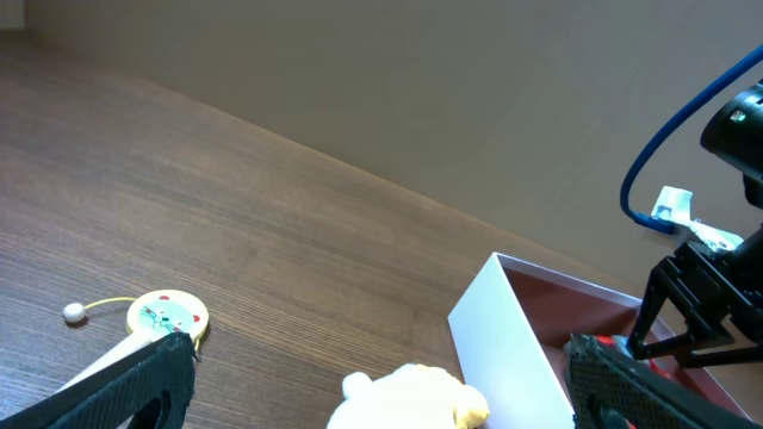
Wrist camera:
Operator: How far apart sideways are the gripper tips and the box at (496, 322), and in what direction?
Robot: right 9 cm
Operator: How far must the jaws travel forward to reach the level of the box at (496, 322)?
Robot: around 17 cm
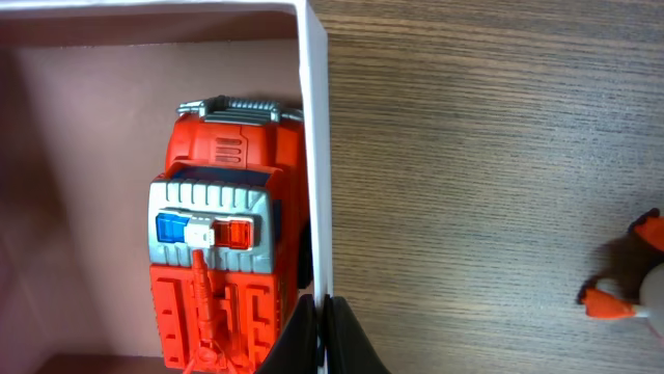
Operator: How far apart sideways are the gripper tips and the red toy fire truck at (229, 237), and in what direction?
Robot: left 3 cm
Operator: How far must the jaws travel forward to reach the level of the red toy fire truck at (229, 237)?
Robot: around 2 cm
